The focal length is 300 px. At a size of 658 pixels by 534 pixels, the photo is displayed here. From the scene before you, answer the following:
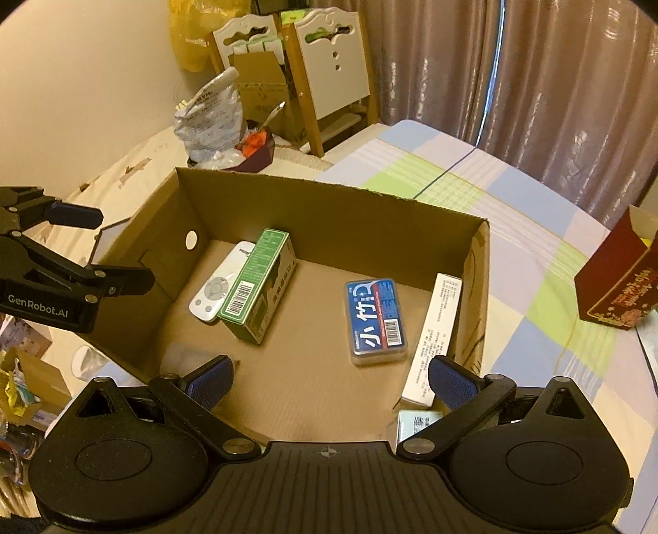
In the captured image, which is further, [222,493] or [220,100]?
[220,100]

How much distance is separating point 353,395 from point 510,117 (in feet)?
4.560

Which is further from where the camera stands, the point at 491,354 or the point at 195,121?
the point at 195,121

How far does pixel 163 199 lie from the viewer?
300 mm

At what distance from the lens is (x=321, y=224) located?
31.0 centimetres

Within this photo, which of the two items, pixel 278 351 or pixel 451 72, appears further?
pixel 451 72

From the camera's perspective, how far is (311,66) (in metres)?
0.811

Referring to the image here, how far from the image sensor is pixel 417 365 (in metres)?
0.228

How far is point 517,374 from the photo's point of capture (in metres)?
0.277

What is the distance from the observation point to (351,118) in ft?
3.924

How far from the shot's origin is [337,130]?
3.758 ft

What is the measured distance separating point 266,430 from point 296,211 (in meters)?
0.223

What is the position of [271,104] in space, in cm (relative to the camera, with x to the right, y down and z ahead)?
(-20.3, -64.5, 95.6)

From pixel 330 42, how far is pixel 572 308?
3.402 feet

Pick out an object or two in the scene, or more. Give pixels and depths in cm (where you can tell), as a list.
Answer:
- dark red gift bag (613, 288)
- white remote (214, 294): 34.5 cm
- open cardboard box (329, 189): 26.7 cm
- pale carton (415, 427)
- white carton (436, 337): 23.9 cm
- blue floss case (376, 321): 29.5 cm

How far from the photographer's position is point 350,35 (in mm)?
842

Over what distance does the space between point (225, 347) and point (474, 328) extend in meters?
0.257

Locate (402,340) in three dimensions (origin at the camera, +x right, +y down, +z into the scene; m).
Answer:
(0.070, 0.054, 0.284)
